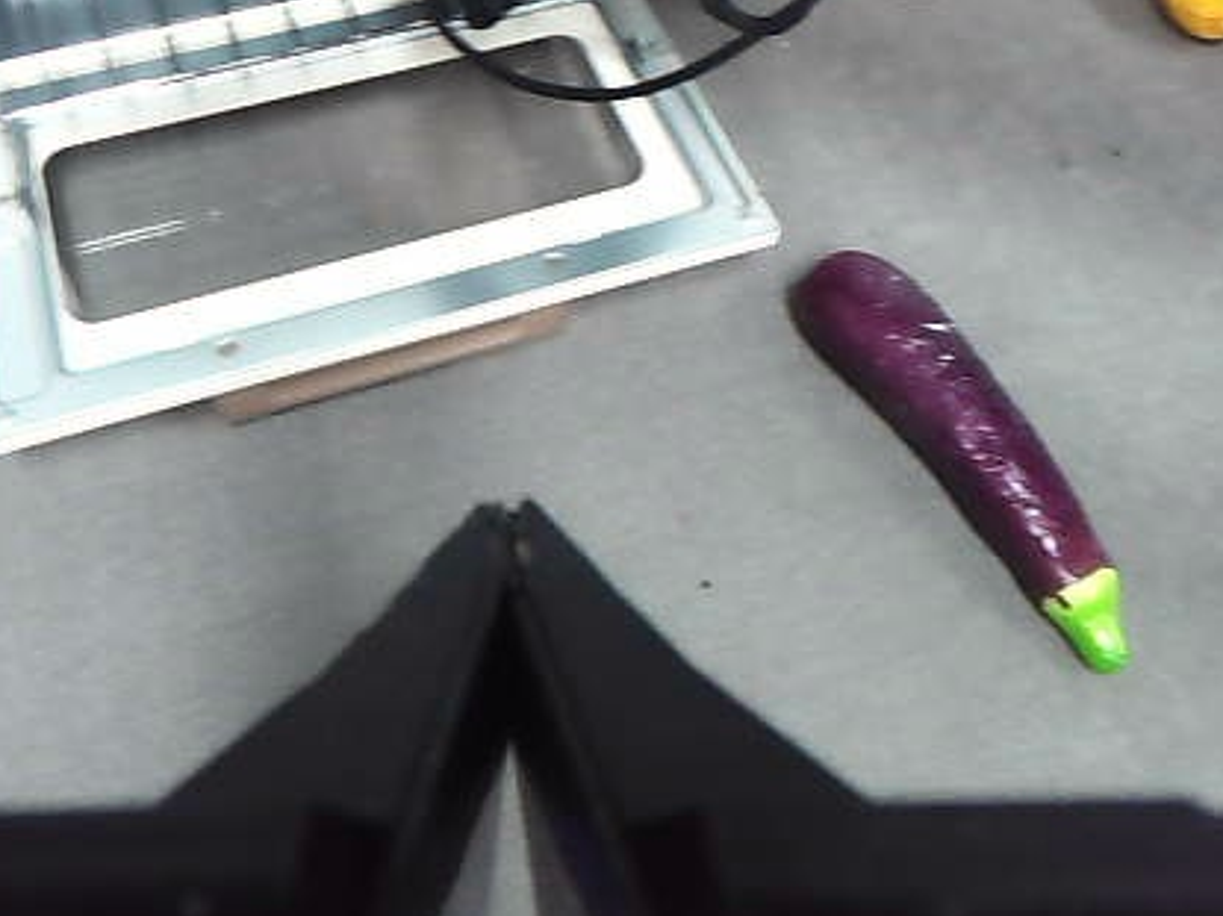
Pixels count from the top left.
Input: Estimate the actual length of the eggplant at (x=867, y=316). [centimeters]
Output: Roughly 15.4 cm
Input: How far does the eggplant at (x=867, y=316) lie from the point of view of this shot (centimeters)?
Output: Roughly 48.5 cm
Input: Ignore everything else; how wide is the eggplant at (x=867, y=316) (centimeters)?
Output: Roughly 3.6 cm
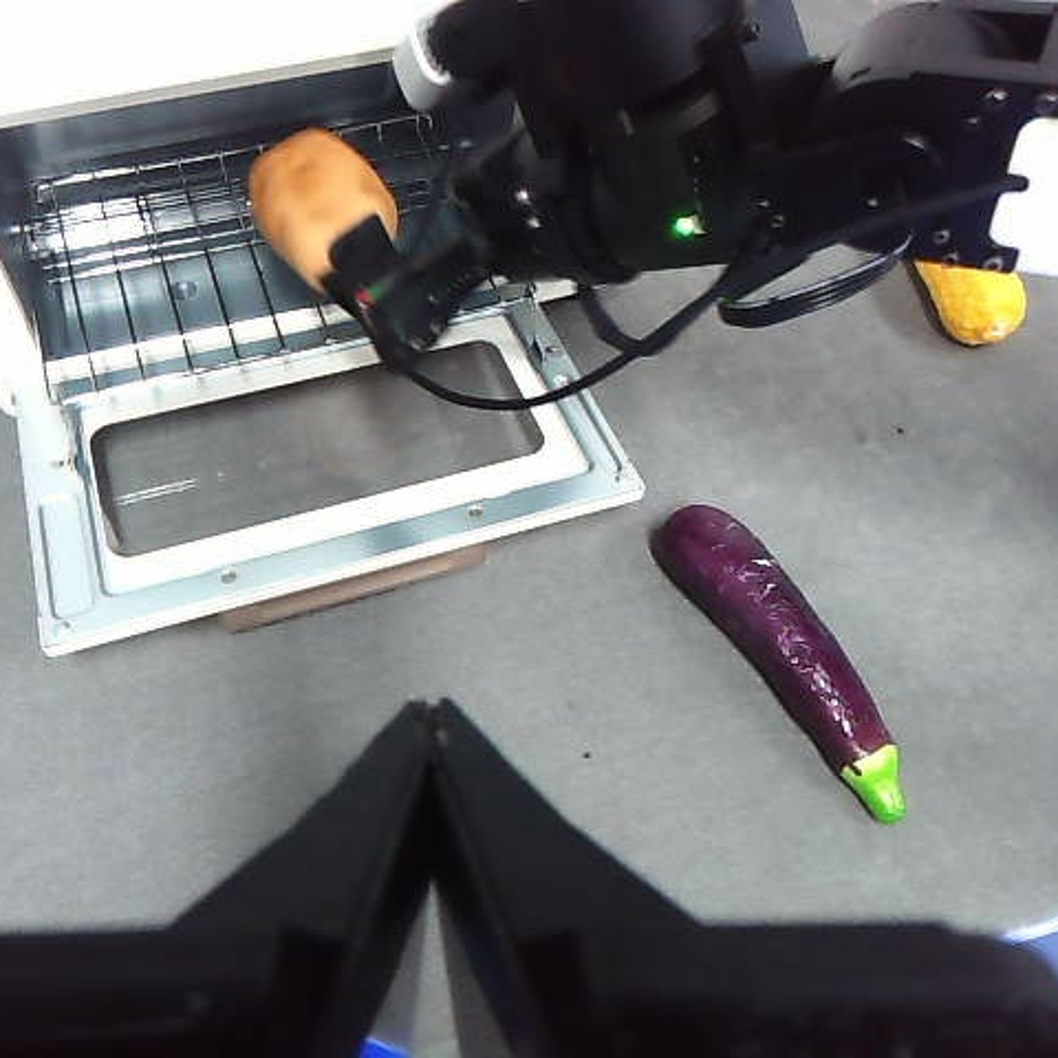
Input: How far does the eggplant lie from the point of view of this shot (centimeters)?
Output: Roughly 48.1 cm
